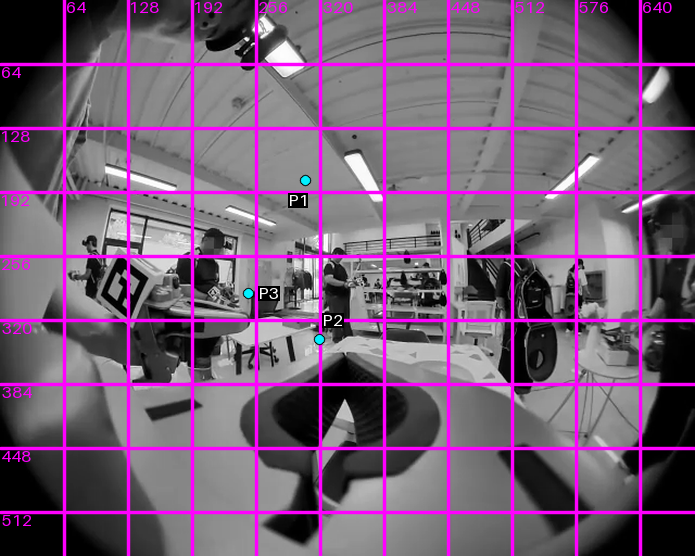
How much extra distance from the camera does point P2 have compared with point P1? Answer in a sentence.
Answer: I'd say 0.71 m.
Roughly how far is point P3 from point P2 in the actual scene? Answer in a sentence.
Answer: I get 2.51 m.
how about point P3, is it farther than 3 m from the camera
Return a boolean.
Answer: True
